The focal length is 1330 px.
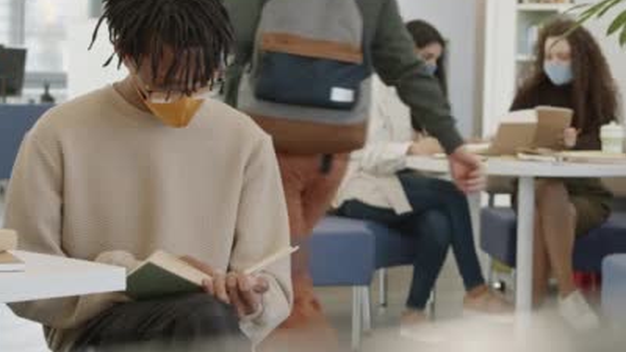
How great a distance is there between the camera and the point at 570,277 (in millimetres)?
5229

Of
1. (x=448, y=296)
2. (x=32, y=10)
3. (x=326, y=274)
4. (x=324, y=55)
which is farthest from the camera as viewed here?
(x=32, y=10)

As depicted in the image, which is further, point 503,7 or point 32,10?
point 32,10

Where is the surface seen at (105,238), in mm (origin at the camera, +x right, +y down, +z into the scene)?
(-339, 102, 2175)

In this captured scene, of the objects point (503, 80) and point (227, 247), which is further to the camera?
point (503, 80)

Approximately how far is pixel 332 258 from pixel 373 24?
1.53 metres

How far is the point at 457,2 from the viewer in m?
11.1

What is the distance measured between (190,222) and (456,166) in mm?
1185

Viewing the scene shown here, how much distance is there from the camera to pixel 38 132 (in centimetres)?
213

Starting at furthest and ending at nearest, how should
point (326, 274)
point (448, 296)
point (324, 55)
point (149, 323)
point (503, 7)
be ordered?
point (503, 7) → point (448, 296) → point (326, 274) → point (324, 55) → point (149, 323)

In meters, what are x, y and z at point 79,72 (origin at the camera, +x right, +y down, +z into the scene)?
(-1.51, -0.67, 8.57)

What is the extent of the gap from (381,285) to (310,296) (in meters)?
2.28

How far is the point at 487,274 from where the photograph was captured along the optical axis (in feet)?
19.8

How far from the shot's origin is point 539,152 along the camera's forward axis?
5.14 metres

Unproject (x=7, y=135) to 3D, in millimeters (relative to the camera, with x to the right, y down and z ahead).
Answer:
(-1852, -246, 8028)

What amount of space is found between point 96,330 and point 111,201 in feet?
0.71

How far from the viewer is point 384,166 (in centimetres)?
517

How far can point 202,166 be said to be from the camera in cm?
222

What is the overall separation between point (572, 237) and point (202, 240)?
3326 millimetres

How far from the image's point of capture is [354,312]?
466 centimetres

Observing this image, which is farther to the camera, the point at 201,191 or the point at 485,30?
the point at 485,30

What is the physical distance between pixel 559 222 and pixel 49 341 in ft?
11.0

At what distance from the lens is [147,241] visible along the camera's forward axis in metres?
2.17
